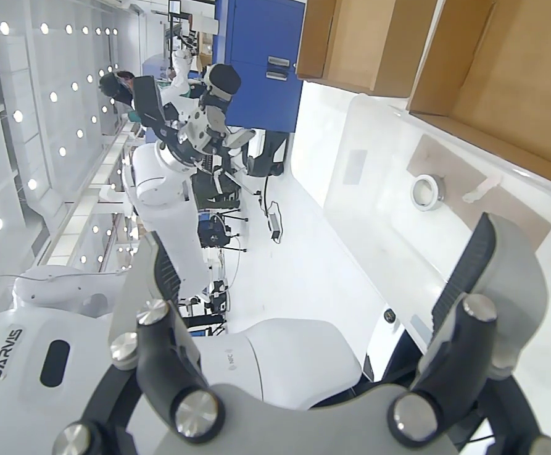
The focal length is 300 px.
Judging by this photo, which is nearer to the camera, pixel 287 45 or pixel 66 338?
pixel 66 338

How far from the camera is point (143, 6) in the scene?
5.92 m

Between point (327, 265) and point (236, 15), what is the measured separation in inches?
60.59

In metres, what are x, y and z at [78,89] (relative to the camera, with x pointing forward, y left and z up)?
(5.988, 3.961, 2.784)

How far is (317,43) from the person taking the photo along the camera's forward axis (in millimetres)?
624

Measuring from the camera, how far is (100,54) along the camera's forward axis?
6187 mm

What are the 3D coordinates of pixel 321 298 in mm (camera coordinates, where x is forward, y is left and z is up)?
(2133, -358, -506)

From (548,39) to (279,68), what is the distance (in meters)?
1.32

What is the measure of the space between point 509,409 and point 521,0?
1.249 ft

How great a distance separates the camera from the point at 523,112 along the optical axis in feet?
0.87

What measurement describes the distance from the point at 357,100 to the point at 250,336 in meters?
0.42

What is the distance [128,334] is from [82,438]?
2.6 centimetres

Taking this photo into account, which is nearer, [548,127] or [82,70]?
[548,127]

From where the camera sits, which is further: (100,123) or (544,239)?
(100,123)

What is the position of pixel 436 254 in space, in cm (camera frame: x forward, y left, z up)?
(38.3, -22.1, -3.6)

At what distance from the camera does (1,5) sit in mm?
3903

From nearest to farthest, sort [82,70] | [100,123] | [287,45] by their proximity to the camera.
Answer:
1. [287,45]
2. [82,70]
3. [100,123]

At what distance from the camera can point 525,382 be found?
0.915 ft

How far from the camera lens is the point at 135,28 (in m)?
6.16

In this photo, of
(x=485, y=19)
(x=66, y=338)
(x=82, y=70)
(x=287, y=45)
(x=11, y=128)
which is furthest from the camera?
(x=82, y=70)

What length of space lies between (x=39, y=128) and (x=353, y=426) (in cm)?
657.3

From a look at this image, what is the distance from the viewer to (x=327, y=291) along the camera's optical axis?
205.1 cm

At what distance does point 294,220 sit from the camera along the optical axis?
2.54m
